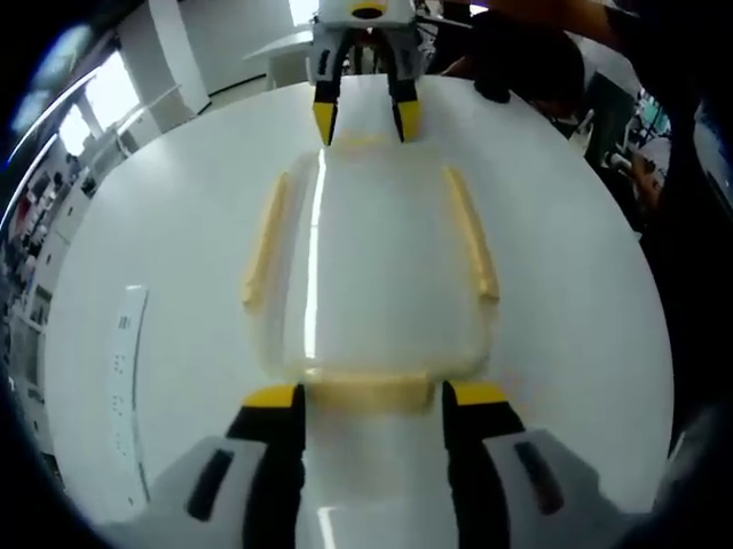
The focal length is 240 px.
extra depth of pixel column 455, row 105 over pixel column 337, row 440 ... 0.172 meters
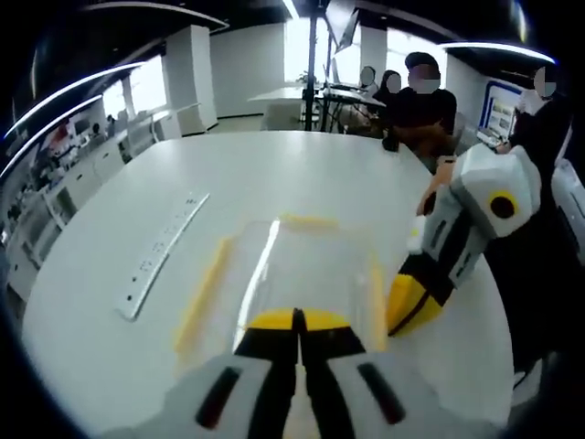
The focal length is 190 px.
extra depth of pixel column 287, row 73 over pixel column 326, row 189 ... 3.236 meters
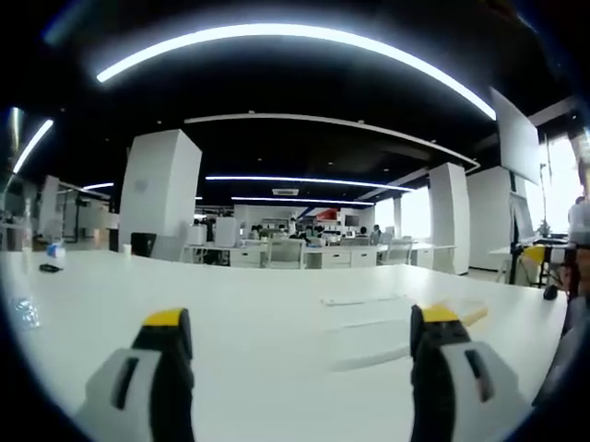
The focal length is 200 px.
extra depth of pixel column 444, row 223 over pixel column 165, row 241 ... 2.177 meters
